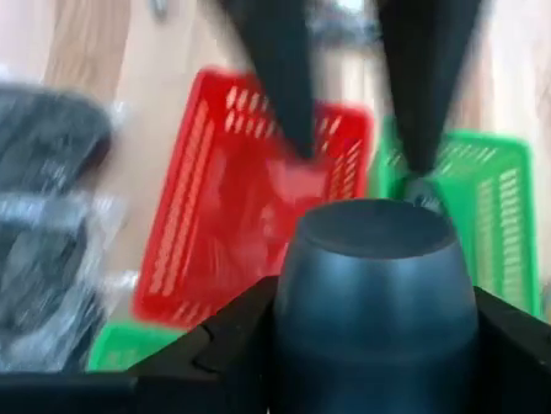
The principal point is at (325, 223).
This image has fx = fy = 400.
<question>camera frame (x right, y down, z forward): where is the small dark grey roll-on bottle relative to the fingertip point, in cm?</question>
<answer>(-0.2, 0.0, -4.0)</answer>
